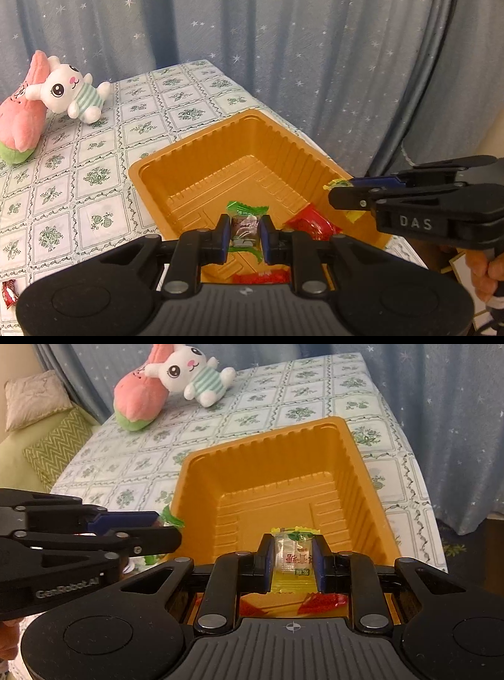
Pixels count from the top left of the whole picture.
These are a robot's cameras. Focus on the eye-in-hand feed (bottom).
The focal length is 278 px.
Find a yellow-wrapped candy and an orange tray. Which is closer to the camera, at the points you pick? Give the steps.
Yellow-wrapped candy: at (294, 554), depth ≈ 12.4 cm
Orange tray: at (353, 456), depth ≈ 28.3 cm
Compare the depths: 12.4 < 28.3
Closer to the camera: yellow-wrapped candy
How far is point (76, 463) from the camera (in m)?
0.588
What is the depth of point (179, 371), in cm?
53.1
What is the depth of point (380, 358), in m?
0.684
